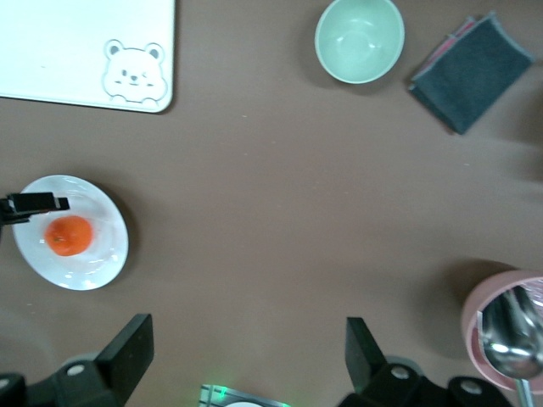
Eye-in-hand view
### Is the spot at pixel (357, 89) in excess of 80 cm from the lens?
no

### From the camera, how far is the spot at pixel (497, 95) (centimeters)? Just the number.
48.8

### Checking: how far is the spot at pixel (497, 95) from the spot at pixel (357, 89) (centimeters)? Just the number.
20.6

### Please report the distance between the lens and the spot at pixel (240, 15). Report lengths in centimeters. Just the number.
51.3

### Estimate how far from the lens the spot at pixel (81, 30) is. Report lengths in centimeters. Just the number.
54.4

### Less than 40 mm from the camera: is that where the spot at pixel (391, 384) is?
no

